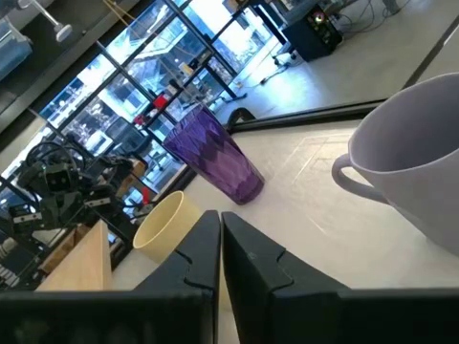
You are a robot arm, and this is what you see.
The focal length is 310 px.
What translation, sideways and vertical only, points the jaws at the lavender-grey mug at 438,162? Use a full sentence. Pointing the fingers straight at the lavender-grey mug at 438,162 calls for a shift of 4.5 inches right and 0.2 inches up.
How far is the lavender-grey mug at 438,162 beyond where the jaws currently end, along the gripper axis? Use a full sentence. The approach depth from the fingertips to the lavender-grey mug at 438,162 is about 2.2 inches.
